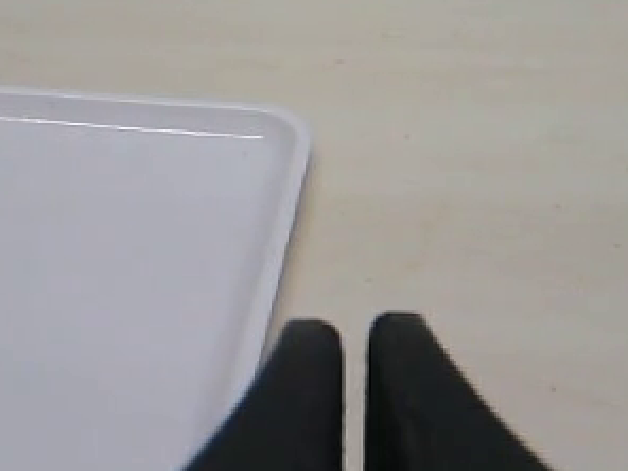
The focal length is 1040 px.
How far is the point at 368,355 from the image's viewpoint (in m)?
0.109

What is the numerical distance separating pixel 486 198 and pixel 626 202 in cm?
6.1

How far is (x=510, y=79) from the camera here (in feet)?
1.785

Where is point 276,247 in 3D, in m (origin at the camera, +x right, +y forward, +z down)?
(-0.015, 0.432, 0.005)

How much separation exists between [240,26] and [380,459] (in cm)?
51.1

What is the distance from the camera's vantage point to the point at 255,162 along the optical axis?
48.5cm

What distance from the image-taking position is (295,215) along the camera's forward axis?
0.450 metres

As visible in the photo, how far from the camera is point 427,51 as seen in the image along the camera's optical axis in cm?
56.8

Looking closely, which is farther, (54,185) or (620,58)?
(620,58)

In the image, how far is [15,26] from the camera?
1.935ft

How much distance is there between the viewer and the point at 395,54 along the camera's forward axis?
1.857 feet

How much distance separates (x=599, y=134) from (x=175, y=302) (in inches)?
8.87

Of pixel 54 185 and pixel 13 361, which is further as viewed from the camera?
pixel 54 185

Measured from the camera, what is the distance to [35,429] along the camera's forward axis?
36.6 cm

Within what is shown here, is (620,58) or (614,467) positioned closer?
(614,467)

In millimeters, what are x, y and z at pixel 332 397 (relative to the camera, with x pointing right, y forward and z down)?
(2, 99, 15)

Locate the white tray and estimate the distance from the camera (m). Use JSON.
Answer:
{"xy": [24, 321], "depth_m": 0.406}

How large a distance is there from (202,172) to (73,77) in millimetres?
115
